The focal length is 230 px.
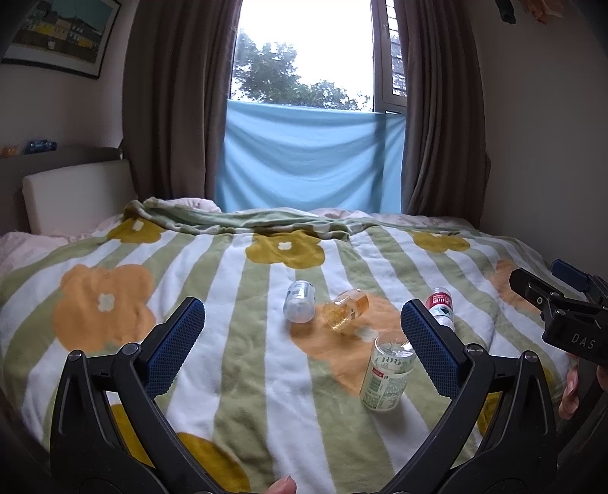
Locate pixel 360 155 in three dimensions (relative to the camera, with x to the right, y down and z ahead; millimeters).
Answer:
(332, -446, 1283)

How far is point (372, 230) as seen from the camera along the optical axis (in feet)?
2.769

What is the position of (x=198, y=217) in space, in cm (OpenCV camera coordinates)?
(-38.7, -5.7, 80.9)

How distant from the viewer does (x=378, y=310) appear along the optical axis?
0.471 meters

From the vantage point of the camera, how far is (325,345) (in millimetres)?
373

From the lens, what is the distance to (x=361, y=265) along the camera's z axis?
0.657 metres

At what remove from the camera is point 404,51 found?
964 millimetres

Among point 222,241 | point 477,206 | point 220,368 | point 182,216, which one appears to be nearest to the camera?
point 220,368

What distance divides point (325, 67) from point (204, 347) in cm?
144.2

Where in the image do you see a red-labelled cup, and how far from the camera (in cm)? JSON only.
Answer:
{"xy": [441, 306], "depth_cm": 37.5}

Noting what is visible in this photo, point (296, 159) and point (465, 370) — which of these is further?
point (296, 159)

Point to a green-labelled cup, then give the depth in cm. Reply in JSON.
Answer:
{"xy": [386, 374], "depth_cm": 22.9}

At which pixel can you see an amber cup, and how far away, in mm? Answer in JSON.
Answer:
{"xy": [346, 314], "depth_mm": 404}

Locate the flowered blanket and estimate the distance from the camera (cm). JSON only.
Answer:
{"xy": [236, 365], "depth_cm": 31.5}

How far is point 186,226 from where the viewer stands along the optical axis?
77.0 cm

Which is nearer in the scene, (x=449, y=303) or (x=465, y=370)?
(x=465, y=370)

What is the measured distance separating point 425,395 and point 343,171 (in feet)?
3.962

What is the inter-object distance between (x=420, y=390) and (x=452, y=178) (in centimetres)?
129.8

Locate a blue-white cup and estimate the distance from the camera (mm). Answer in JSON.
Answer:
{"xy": [299, 306], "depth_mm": 422}

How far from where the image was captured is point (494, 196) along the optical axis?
105.5 cm

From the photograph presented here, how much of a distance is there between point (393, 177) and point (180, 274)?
1250mm

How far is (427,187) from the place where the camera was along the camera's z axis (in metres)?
1.161
